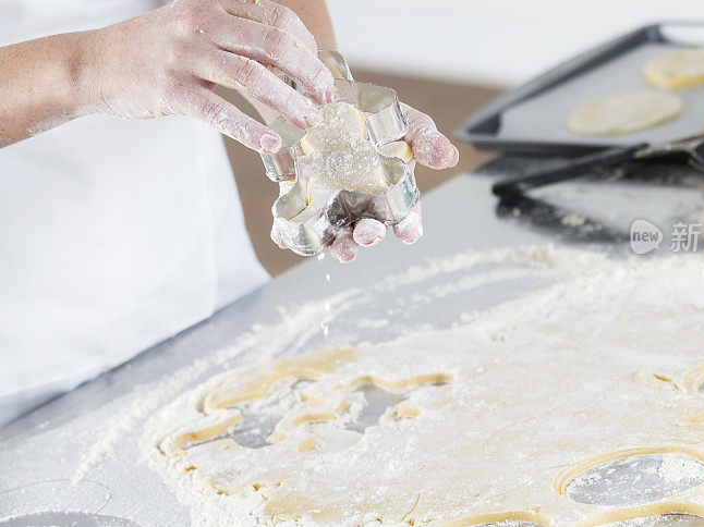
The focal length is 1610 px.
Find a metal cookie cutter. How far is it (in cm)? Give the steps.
Location: (341, 203)
Opposite edges: (300, 253), (383, 87)
Apparent size = √((383 - 300)² + (253 - 87)²) = 186 px
Actual size ≈ 9.9 cm
Distance from the camera = focal length × actual size / apparent size = 1610 × 9.9 / 186 = 85.7 cm
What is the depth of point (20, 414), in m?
0.988
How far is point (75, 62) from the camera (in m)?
0.845
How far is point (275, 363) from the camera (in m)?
0.989
